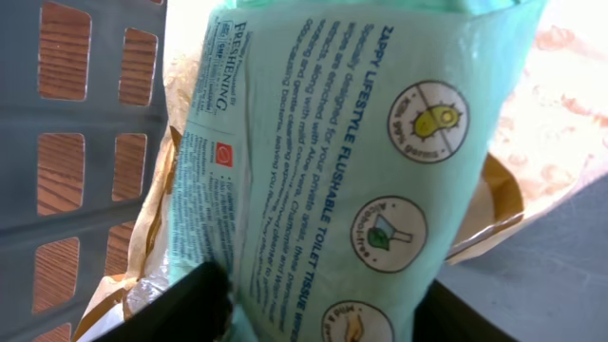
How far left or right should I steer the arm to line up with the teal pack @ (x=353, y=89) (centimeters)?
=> 1.1 centimeters to the right.
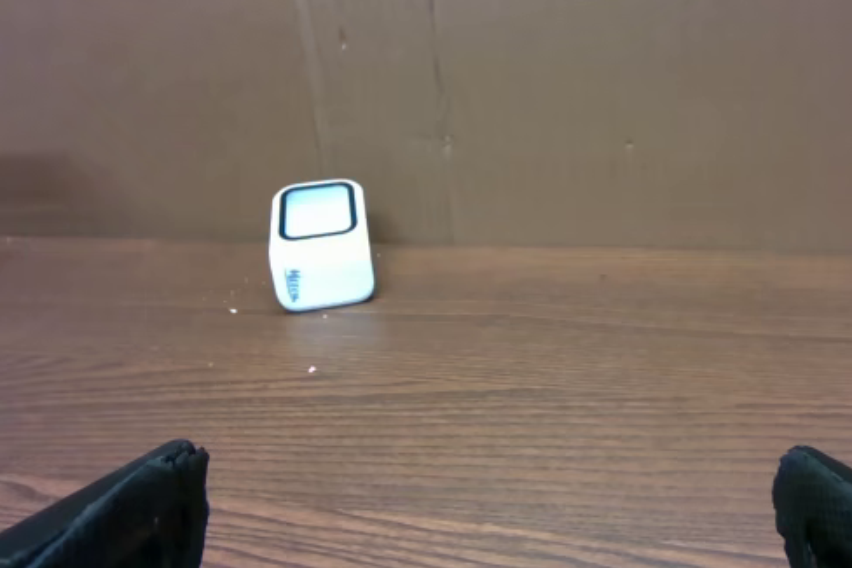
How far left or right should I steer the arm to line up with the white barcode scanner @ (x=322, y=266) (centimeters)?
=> 16.8 centimeters to the left.
